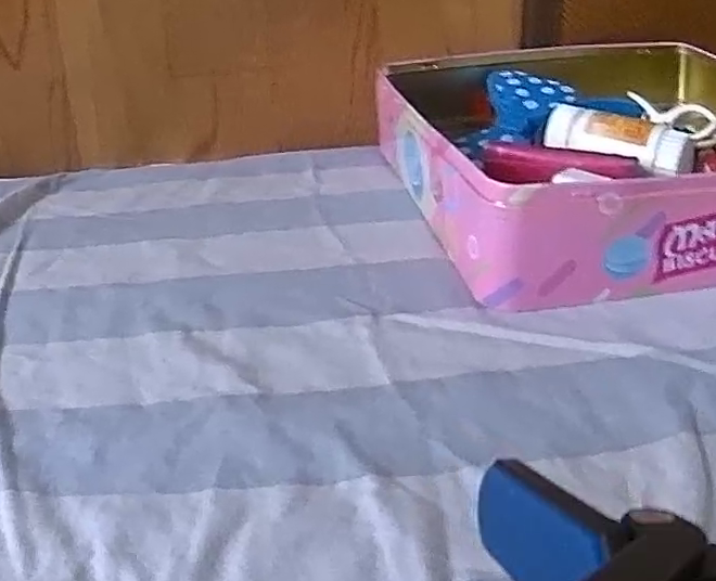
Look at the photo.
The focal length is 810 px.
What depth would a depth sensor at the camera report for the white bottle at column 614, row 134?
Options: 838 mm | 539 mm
539 mm
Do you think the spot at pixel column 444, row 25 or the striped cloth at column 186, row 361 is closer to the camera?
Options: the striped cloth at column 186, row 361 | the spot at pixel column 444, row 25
the striped cloth at column 186, row 361
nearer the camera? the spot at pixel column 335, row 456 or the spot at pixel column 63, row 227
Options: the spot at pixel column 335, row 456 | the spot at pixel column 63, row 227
the spot at pixel column 335, row 456
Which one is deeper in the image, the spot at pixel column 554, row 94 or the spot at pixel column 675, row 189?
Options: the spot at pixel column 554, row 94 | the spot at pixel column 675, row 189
the spot at pixel column 554, row 94
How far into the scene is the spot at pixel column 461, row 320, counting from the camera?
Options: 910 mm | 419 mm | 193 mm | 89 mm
419 mm
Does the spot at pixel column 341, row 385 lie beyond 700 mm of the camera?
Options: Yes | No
No
